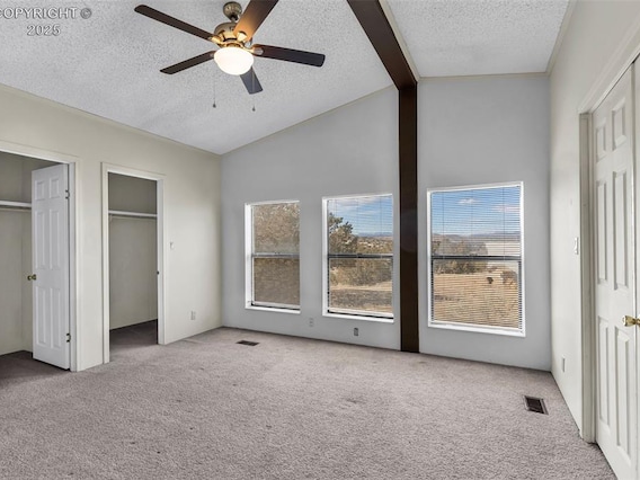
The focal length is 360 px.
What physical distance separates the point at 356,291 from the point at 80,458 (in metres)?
3.30

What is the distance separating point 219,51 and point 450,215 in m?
3.07

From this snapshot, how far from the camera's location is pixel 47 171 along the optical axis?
3943 millimetres

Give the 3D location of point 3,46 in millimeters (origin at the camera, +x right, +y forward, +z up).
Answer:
(-2410, 2699, 1473)

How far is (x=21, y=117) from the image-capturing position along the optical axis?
332 centimetres

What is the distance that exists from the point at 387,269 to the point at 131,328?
4010 millimetres

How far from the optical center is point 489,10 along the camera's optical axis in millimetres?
2889

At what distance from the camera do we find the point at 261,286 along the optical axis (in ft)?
18.0

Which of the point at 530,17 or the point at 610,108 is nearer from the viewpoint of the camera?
the point at 610,108

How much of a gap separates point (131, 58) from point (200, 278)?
3103mm

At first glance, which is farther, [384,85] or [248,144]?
[248,144]

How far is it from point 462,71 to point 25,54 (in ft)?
13.3

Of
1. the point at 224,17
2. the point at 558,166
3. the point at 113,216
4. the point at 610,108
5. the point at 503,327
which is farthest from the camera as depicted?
the point at 113,216

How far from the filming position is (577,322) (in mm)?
2636

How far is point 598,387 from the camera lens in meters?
2.43

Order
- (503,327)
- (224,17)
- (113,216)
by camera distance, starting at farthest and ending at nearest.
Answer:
(113,216)
(503,327)
(224,17)

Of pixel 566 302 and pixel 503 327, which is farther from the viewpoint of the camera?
pixel 503 327

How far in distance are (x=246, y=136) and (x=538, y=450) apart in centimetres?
469

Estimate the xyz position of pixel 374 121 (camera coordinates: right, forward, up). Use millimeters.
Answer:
(679, 4546, 1486)

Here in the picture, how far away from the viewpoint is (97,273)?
157 inches

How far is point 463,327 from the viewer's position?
165 inches

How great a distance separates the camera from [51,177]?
154 inches

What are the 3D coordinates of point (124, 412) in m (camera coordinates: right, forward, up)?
(-1.55, 2.83, -1.37)
